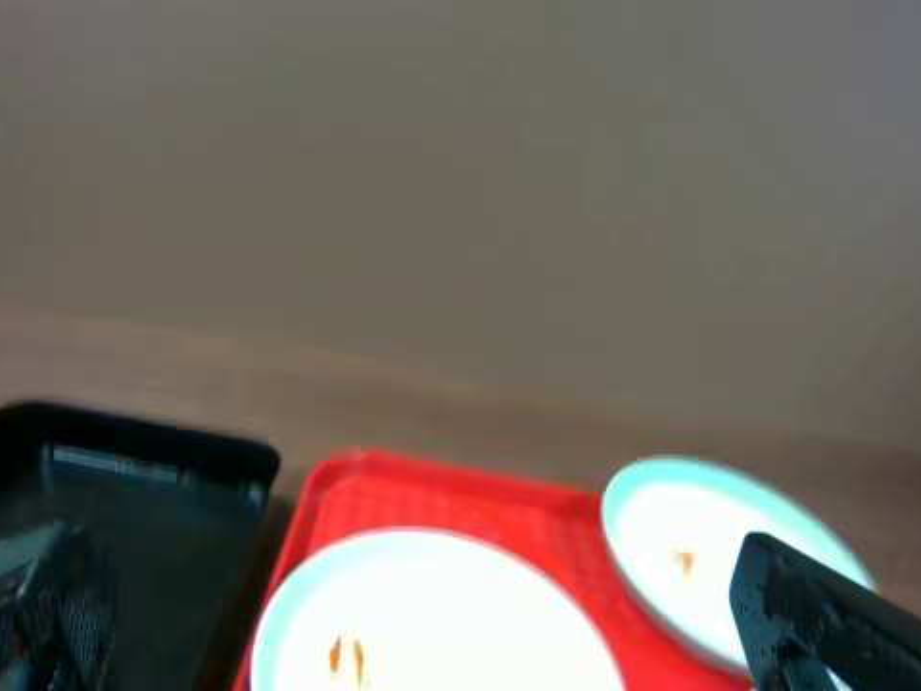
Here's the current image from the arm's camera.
In 3D, how far are the fingertips from the faintly smeared plate at pixel (411,613)? [cm]
around 28.4 cm

Would the gripper still be short of the black tray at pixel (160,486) after advancing 53 cm in the direction it points? Write 1 for yes and 0 for no.
0

In which lateral direction, left or right, does the black tray sit relative to the gripper?
left

